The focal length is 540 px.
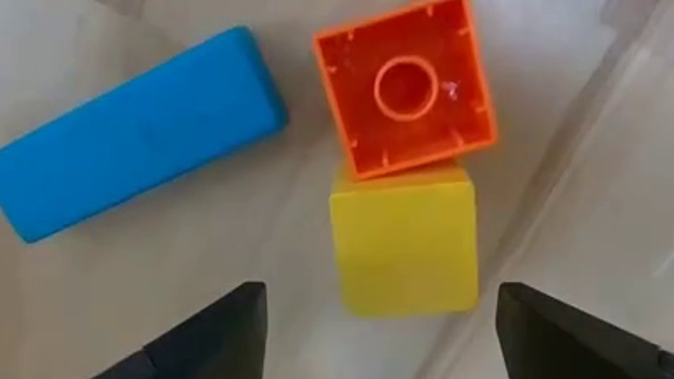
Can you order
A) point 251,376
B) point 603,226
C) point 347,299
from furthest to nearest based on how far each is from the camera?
point 603,226
point 347,299
point 251,376

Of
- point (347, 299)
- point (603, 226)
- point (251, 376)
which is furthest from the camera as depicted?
point (603, 226)

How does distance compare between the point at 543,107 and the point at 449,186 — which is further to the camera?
the point at 543,107

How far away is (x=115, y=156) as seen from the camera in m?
0.128

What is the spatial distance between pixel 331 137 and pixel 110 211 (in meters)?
0.065

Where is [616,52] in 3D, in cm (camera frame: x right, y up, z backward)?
(6.6, 3.2, -12.8)

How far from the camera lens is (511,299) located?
98 millimetres

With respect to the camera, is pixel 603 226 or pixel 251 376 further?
pixel 603 226

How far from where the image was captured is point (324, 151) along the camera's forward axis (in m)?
0.140

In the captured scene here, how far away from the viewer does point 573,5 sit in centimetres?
12.5

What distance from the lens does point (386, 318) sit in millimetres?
154

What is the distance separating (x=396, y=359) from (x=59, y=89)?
0.390ft

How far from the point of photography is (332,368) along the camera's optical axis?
16.1 centimetres

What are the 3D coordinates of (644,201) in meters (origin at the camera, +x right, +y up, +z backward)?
(0.079, -0.003, -0.138)

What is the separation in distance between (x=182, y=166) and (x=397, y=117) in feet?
0.170

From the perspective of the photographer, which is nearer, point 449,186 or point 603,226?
point 449,186

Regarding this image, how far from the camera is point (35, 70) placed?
139 mm

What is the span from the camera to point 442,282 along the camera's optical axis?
115mm

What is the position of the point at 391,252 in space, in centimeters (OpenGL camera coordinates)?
(1.1, -1.3, -11.4)

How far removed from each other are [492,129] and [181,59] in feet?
0.228

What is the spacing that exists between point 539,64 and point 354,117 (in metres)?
0.049

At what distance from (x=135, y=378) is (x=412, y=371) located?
0.359 ft

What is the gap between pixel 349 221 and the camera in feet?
0.372
